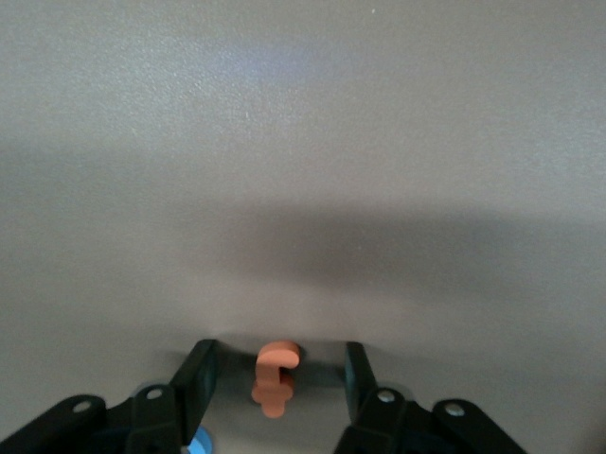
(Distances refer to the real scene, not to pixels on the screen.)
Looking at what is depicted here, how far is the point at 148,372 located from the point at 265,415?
5.4 centimetres

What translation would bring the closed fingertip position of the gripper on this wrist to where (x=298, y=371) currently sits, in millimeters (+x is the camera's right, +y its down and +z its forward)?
(8, 1, -9)

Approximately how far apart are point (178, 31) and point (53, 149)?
0.067 metres

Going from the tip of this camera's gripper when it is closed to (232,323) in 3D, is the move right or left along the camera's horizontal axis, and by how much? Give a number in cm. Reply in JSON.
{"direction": "left", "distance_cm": 1.9}

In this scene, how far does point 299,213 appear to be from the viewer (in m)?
0.143

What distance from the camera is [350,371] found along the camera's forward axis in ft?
0.444

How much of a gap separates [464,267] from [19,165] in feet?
0.591

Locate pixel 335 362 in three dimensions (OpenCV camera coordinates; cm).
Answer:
(1.3, 5.6, 15.4)

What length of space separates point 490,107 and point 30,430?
0.175 meters

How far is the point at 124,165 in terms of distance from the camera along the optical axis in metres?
0.142

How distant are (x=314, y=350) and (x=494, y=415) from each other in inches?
3.26

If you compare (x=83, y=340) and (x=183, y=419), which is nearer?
(x=183, y=419)

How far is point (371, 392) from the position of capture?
115mm

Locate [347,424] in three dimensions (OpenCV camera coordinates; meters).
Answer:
(0.019, 0.085, 0.158)

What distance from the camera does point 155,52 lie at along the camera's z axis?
134mm

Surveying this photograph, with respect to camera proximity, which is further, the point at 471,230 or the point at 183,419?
the point at 471,230

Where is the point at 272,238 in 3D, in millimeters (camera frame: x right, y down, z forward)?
(-13, 4, 145)

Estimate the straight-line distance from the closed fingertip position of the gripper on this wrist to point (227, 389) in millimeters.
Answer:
25

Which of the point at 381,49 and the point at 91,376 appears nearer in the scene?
the point at 381,49

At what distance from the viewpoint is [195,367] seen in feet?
0.434

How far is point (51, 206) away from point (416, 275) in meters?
0.148

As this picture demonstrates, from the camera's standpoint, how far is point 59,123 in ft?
0.458

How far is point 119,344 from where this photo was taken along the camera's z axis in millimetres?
155

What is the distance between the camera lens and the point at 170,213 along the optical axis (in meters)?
0.145

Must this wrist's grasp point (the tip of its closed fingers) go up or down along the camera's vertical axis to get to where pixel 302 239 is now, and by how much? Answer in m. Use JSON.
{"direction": "up", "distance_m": 0.055}
